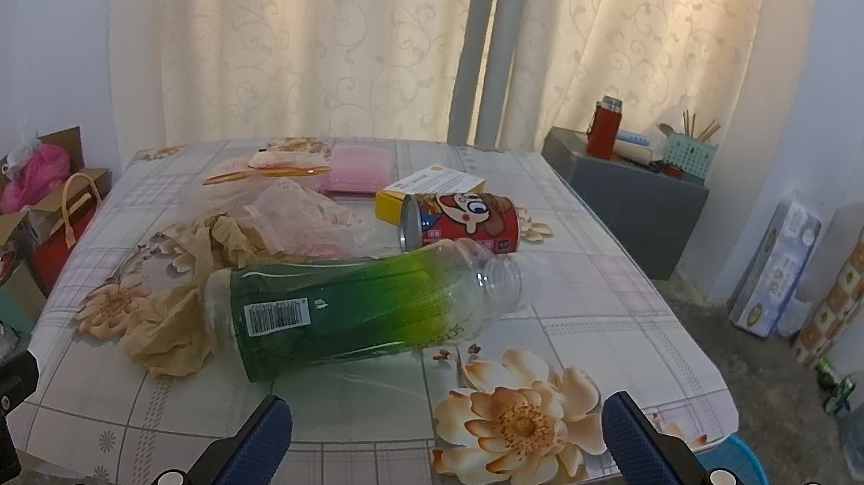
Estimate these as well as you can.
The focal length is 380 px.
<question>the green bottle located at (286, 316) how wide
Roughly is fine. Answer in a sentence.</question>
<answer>To grasp the green bottle located at (286, 316), the gripper must open about 5 cm.</answer>
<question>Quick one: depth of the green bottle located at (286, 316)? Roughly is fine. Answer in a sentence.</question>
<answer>The distance between the lens and the green bottle located at (286, 316) is 18 cm.</answer>
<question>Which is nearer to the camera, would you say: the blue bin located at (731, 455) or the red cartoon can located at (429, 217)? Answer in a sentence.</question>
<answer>Depth-wise, of the blue bin located at (731, 455) and the red cartoon can located at (429, 217), the nearer is the red cartoon can.</answer>
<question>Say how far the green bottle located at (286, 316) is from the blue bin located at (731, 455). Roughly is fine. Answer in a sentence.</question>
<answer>Measured point to point, the green bottle located at (286, 316) and the blue bin located at (731, 455) are 74 cm apart.</answer>
